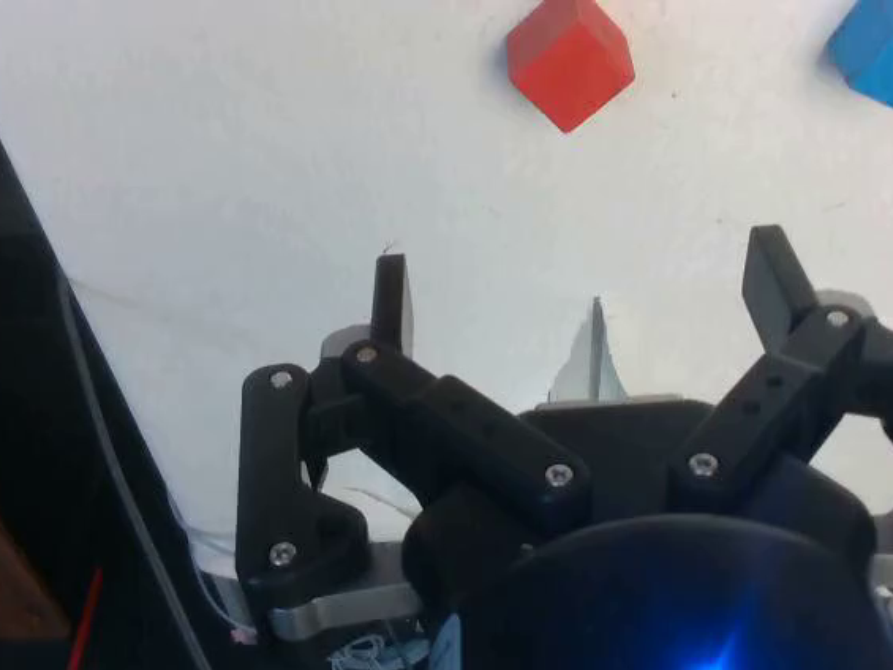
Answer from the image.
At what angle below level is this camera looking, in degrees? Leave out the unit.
46
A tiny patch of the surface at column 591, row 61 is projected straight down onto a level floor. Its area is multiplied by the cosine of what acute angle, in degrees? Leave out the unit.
1
